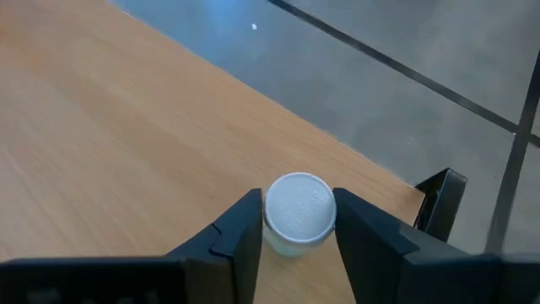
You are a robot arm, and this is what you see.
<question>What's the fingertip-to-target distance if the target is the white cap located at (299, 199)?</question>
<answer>Approx. 1.3 cm.</answer>
